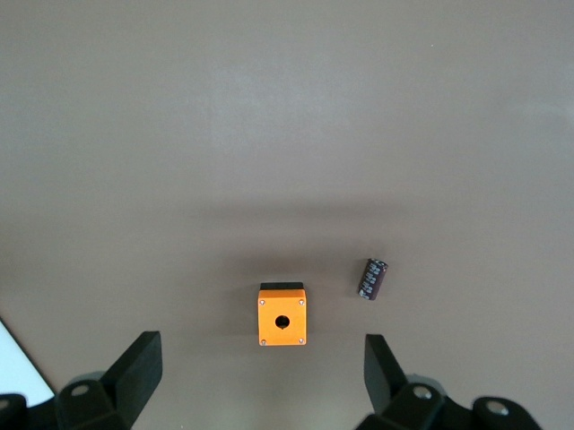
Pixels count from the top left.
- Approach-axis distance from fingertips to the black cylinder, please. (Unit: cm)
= 38.0
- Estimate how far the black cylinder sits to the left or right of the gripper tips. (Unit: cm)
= right 14.9
